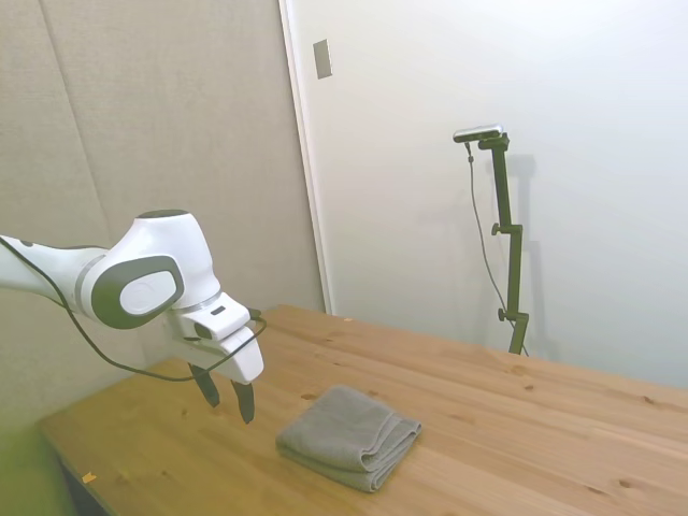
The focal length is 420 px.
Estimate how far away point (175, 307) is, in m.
0.600
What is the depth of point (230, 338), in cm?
59.1
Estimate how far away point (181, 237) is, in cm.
56.9
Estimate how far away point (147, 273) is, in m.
0.519
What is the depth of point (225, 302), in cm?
62.3
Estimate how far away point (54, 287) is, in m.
0.555
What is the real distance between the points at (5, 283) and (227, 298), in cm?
26.5
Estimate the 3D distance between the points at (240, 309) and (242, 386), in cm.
12.6
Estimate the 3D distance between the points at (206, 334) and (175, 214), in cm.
17.0
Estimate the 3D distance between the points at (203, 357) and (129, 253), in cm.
20.8
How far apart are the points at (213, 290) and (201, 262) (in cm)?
4.7
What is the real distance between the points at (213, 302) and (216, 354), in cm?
7.8
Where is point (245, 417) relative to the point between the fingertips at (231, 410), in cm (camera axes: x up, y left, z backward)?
0.2, -3.2, 3.9
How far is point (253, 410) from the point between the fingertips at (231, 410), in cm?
5.1
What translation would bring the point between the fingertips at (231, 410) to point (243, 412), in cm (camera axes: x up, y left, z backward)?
1.3, -3.1, 4.6
